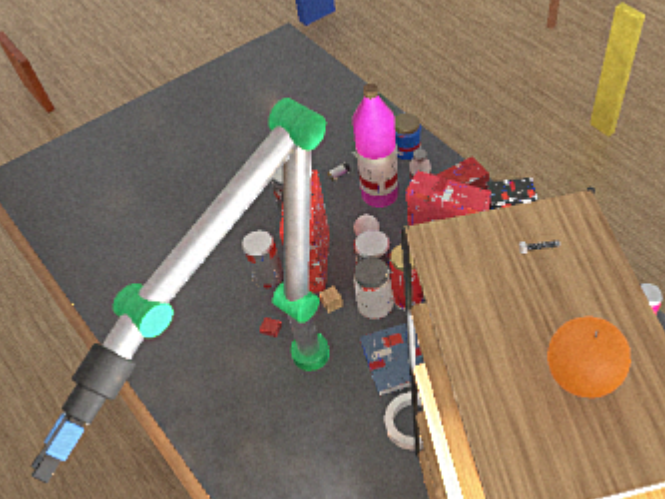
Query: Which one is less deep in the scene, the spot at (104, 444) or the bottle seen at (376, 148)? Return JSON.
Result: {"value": "bottle seen at (376, 148)"}
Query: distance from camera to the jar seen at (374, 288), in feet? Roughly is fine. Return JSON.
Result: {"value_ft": 5}
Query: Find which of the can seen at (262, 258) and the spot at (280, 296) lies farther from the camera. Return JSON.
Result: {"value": "can seen at (262, 258)"}
